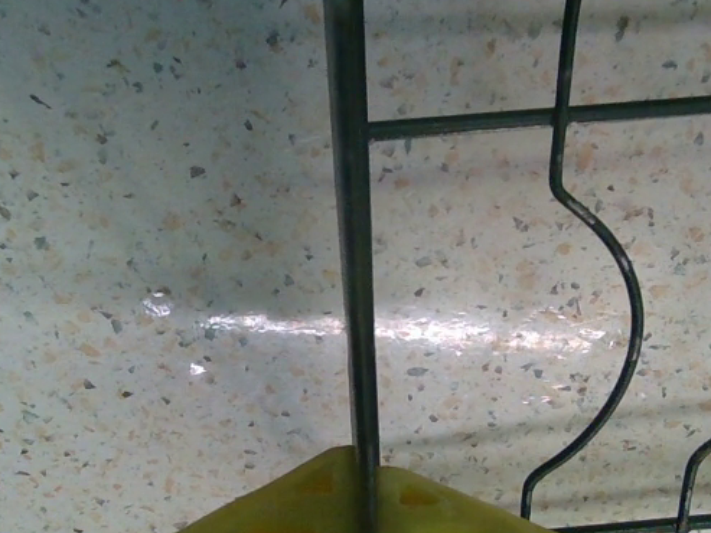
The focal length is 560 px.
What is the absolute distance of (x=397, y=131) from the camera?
4.38 inches

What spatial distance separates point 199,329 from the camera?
0.404 feet

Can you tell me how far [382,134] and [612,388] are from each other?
0.275ft

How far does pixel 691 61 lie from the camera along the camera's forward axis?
0.11 meters

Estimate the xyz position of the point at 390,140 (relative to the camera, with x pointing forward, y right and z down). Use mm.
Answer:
(112, 7, -25)

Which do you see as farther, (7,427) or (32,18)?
(7,427)

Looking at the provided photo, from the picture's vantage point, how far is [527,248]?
0.12m

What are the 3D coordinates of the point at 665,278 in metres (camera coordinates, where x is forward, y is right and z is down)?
(0.126, 0.071, 0.003)

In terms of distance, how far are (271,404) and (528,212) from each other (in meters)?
0.07

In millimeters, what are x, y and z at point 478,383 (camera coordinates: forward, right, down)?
(132, 29, 28)

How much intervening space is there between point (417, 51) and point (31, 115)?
0.240 feet

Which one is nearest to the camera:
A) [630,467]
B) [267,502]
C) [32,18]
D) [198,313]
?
[267,502]

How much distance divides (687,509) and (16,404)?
0.17 m

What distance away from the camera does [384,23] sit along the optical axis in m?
0.10

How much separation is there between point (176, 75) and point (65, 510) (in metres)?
0.11

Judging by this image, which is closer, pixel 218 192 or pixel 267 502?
pixel 267 502

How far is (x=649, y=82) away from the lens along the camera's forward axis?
111mm

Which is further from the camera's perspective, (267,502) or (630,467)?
(630,467)

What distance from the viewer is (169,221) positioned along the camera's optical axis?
0.12 metres

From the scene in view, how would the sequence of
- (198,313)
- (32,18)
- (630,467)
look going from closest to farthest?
1. (32,18)
2. (198,313)
3. (630,467)

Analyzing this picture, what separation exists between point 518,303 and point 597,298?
0.02 m

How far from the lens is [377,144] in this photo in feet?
0.37

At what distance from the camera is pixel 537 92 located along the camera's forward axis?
4.34 inches
